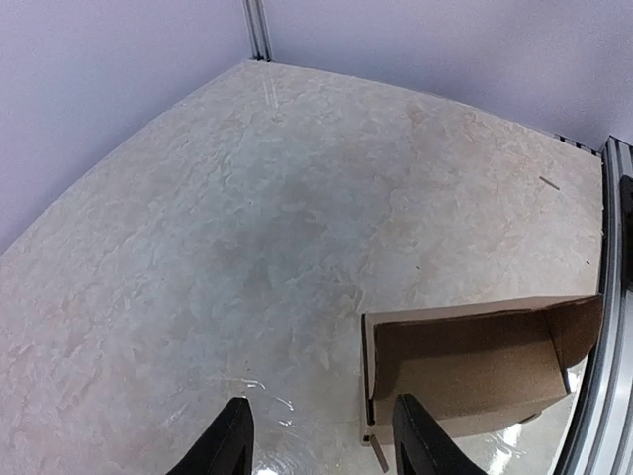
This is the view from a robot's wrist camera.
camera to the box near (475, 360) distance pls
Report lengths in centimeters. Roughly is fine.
16
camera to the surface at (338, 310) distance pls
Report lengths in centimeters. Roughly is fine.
30
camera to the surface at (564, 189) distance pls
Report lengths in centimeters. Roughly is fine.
36
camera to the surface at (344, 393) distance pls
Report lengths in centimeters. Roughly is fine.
25
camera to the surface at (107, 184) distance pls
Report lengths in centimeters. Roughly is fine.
46
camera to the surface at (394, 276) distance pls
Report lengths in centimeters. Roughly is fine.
31
